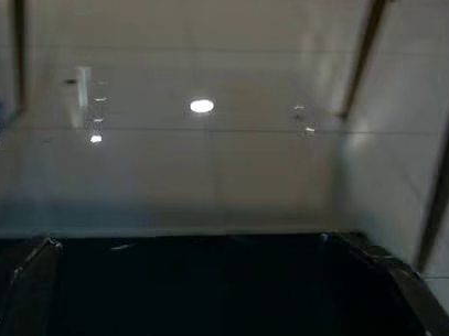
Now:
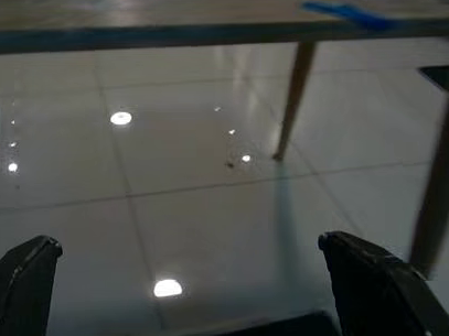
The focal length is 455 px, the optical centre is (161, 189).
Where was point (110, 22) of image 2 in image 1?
out of view
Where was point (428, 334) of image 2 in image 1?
on the gripper
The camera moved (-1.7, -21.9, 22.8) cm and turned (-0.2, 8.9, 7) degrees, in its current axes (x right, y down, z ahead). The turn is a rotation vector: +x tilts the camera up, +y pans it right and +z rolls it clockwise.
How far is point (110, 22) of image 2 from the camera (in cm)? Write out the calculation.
In image 1: out of view, so can't triangulate
Depth by eye ~ 36.2 cm
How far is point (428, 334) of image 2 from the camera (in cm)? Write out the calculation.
In image 1: it moves with the camera, so can't triangulate
Depth by eye ~ 7.2 cm
